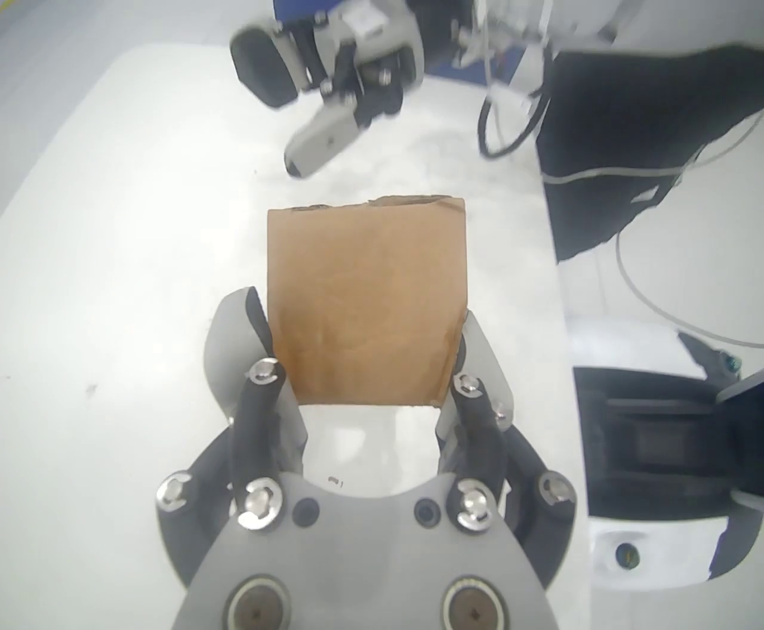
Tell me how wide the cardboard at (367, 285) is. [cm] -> 7.6 cm
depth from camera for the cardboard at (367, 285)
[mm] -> 106 mm
